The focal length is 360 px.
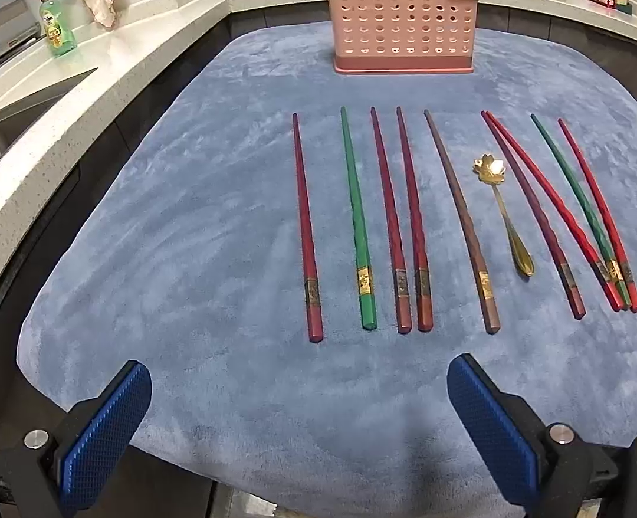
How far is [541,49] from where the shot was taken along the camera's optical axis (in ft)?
1.547

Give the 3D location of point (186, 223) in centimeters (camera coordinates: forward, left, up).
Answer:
(26.9, 10.3, 2.8)

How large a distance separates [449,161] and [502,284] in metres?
0.122

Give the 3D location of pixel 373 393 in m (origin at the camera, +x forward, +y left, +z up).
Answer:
(0.178, -0.029, -0.069)

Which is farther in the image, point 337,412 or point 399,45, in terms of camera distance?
point 399,45

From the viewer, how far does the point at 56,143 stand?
0.291 m

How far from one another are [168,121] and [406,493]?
1.414 feet

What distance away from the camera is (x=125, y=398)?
8.8cm

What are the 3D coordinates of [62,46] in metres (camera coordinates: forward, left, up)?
(0.692, 0.702, 0.595)

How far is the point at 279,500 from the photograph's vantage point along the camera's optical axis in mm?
157

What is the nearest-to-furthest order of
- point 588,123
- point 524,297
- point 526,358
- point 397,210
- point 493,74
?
point 526,358 < point 524,297 < point 397,210 < point 588,123 < point 493,74

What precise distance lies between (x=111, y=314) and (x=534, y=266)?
0.288 meters

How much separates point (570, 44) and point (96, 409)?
3.568 feet

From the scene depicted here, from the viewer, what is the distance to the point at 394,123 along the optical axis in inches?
12.92

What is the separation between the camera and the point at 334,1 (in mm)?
342

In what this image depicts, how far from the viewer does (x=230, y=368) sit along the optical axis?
19.4 cm

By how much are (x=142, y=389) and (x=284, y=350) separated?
0.106 m

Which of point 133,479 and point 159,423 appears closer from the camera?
point 159,423

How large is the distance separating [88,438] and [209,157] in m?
0.296

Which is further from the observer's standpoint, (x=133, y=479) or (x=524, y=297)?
(x=133, y=479)

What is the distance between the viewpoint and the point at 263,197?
277mm

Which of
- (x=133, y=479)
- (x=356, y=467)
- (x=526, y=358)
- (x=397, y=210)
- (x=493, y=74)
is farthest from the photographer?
(x=133, y=479)

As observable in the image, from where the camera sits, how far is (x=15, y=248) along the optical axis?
0.812ft
